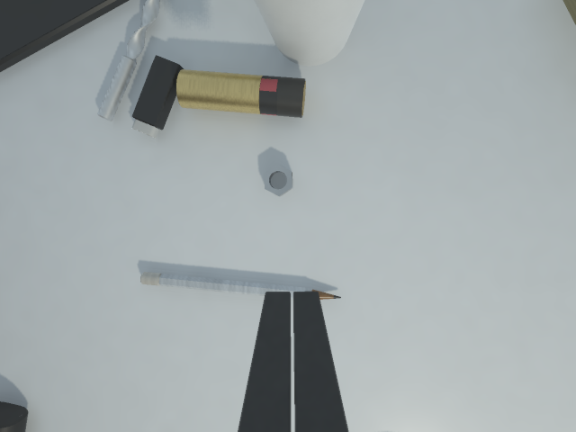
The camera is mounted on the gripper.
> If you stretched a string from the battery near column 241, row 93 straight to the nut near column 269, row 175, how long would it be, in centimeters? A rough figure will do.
The 3D distance between the battery near column 241, row 93 and the nut near column 269, row 175 comes to 5 centimeters.
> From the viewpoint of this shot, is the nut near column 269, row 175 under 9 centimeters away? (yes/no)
No
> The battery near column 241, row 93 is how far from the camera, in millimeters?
The z-distance from the camera to the battery near column 241, row 93 is 195 millimeters.
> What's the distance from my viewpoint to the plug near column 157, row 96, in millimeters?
From where the picture was taken, the plug near column 157, row 96 is about 208 millimeters away.
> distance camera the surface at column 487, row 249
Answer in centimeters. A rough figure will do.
In camera coordinates, the surface at column 487, row 249 has a depth of 21 centimeters.
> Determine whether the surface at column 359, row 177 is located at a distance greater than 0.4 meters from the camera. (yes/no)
No
